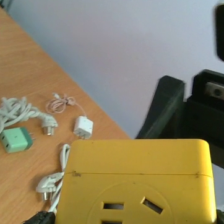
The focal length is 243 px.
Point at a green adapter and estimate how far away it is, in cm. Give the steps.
Position in the image: (18, 140)
Edge pixels: (14, 127), (18, 151)
Apparent span = sqrt((18 - 14)^2 + (151 - 127)^2) = 24 px
Physical span ≈ 4.6 cm
Distance from the camera = focal length * physical span / apparent span = 243 * 4.6 / 24 = 46.6 cm
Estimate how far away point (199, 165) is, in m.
0.091
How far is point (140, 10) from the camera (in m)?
0.617
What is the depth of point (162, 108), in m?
0.173
